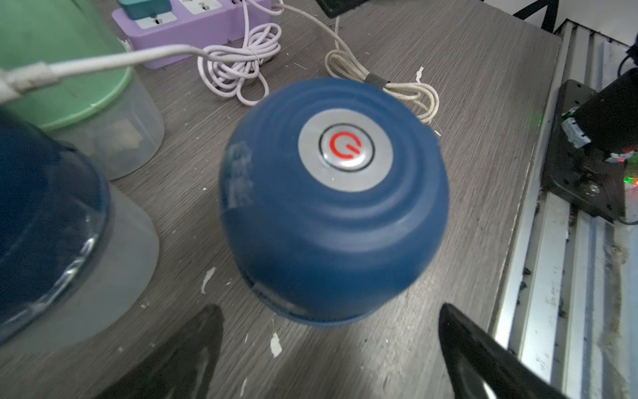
Prompt: If you're looking at the purple power strip in the image and want to look at the silver button @ <346, 147> next, which way do you shift your gaze, left or right?
(1) right (2) left
Response: (1) right

Prompt: Which of the purple power strip or the silver button @ <346, 147> would a ball rolled straight from the camera at constant speed hit first, if aimed at each in turn?
(1) the silver button (2) the purple power strip
Response: (1) the silver button

Prompt: Does the silver button @ <346, 147> miss out on being the less distant of it and the purple power strip from the lens?
(1) yes (2) no
Response: (2) no

Prompt: Suppose the planner mirrors the frame horizontally. Which side, right or left, holds the purple power strip?
(1) left (2) right
Response: (2) right

